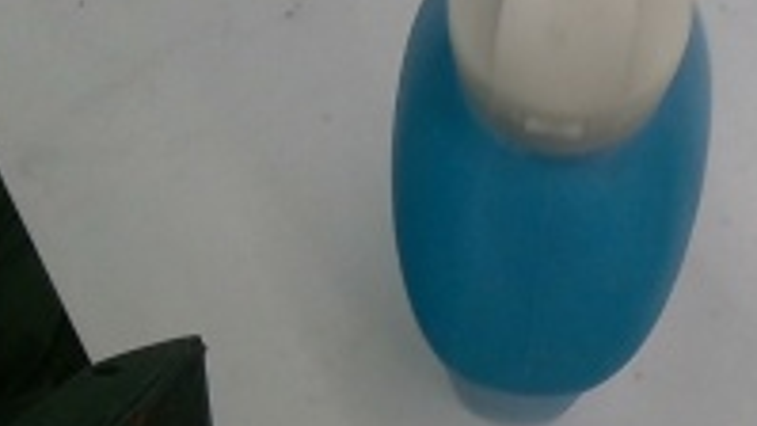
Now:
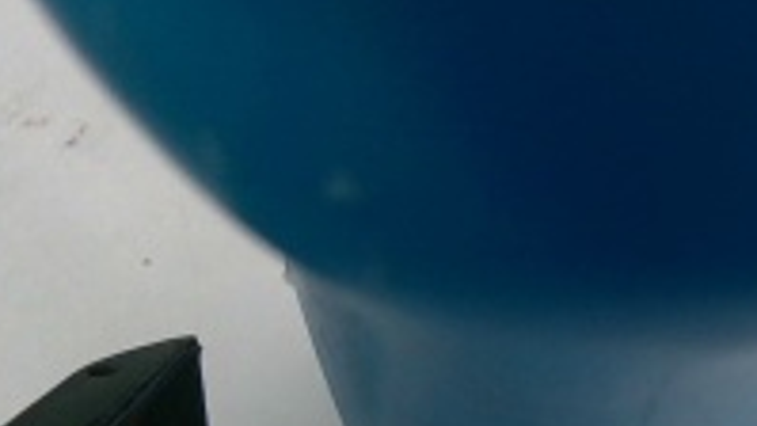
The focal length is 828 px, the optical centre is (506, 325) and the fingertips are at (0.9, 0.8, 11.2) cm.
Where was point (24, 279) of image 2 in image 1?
[252, 109]
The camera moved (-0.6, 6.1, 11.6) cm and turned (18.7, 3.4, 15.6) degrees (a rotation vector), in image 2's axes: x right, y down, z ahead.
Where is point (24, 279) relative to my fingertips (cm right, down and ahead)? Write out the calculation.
Match in image 1: (252, 109)
Lens distortion: small
Corrected for the turn = (252, 109) rotated by (-18.7, -3.4, -15.6) degrees = (190, 462)
Disparity in y = 462 − 279 = 183 px
Pixels from centre = 462 − 325 = 137 px
Depth = (focal length × move down − pixels from centre × move ahead) / disparity = (828 × 6.1 − 137 × 11.6) / 183 = (5050.8 − 1589.2) / 183 = 3461.6 / 183 = 18.9 cm
Right of the camera = (x − centre x) × depth / focal length = (24 − 506) × 18.9 / 828 = -11.0 cm
Down from the camera = (y − centre y) × depth / focal length = (279 − 325) × 18.9 / 828 = -1.1 cm
From the fingertips = (right, down, depth) − fingertips = (-11.0, -1.1, 18.9) − (0.9, 0.8, 11.2) = (-11.9, -1.9, 7.7) cm
Between the fingers? no
